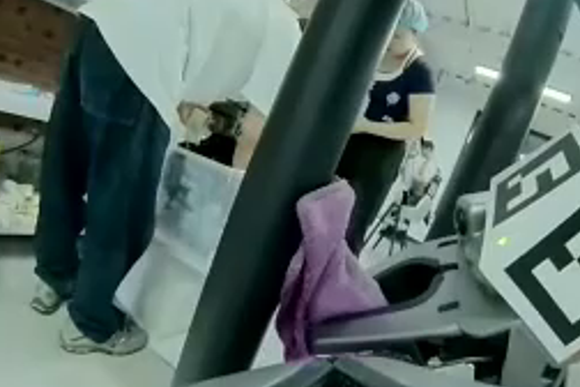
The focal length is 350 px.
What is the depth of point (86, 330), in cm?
83.3
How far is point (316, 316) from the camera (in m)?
0.20
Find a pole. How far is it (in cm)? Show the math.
Location: (341, 49)
Endpoints: (293, 64), (363, 93)
Apparent size = √((363 − 293)² + (93 − 64)²) = 76 px
Actual size ≈ 4.3 cm
Depth = focal length × actual size ÷ apparent size = 350 × 4.3 ÷ 76 = 19.8 cm
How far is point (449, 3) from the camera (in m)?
3.45
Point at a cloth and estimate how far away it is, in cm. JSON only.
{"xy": [323, 266], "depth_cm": 19.4}
